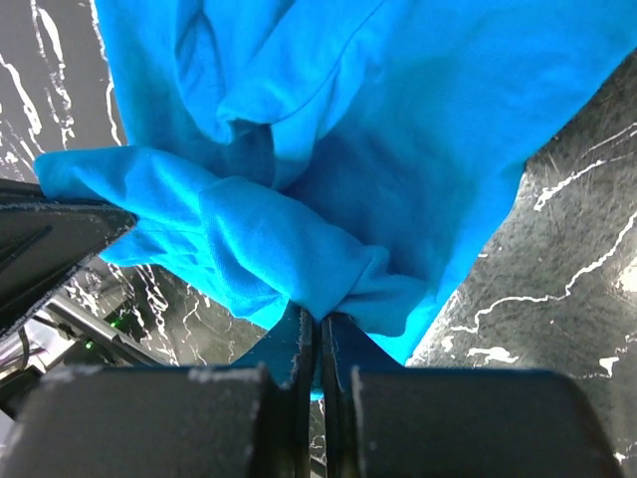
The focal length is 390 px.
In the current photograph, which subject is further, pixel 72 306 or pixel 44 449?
pixel 72 306

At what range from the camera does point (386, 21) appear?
10.5cm

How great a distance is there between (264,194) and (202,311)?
0.764 feet

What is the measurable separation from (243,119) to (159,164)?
5.0 centimetres

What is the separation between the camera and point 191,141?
20.0 centimetres

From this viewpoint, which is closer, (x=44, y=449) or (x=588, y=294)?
(x=44, y=449)

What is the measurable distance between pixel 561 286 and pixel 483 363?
0.070m

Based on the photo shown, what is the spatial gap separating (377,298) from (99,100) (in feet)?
0.717

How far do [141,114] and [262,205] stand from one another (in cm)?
12.0

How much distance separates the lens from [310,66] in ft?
0.388

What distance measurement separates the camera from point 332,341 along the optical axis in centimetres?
9.2

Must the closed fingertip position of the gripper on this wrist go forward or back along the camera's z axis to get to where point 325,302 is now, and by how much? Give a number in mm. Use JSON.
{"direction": "back", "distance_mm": 33}

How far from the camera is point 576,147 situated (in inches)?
5.13

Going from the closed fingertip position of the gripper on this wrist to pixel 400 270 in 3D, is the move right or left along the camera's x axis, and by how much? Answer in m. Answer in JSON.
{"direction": "right", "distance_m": 0.037}

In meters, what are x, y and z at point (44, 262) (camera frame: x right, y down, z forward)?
(-0.118, 0.008, 0.163)

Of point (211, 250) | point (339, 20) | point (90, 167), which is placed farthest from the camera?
point (90, 167)

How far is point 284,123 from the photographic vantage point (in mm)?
136

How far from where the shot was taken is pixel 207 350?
0.388m

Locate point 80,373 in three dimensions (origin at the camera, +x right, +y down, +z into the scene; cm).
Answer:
(-2.1, 1.2, 3.4)

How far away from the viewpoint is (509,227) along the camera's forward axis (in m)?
0.159

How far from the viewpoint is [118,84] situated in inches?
8.04

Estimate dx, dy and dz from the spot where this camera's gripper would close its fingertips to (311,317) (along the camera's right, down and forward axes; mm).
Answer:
(-1, 2, -39)

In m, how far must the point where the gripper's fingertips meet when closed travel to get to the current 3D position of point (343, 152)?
0.058

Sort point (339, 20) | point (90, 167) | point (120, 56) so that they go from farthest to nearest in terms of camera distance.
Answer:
1. point (120, 56)
2. point (90, 167)
3. point (339, 20)

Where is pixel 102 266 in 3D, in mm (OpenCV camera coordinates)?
(-224, 23, 393)

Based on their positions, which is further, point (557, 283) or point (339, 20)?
point (557, 283)

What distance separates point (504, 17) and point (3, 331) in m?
0.206
